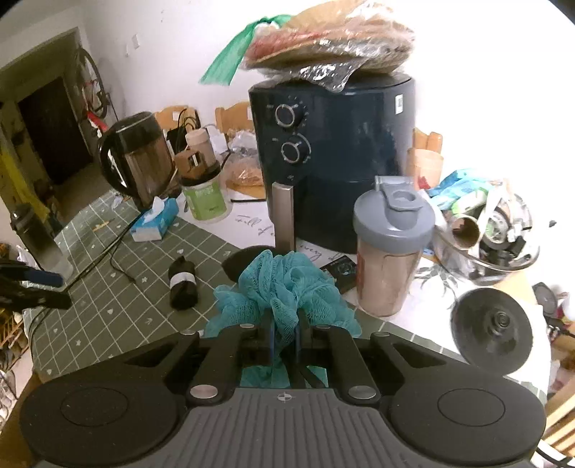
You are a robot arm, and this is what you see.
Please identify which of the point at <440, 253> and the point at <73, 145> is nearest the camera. point at <440, 253>
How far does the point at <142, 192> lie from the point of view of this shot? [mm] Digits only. 627
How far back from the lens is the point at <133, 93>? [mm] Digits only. 1356
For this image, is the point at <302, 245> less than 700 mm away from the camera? yes
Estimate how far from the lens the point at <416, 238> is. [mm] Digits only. 229
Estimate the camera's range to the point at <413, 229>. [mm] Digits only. 230
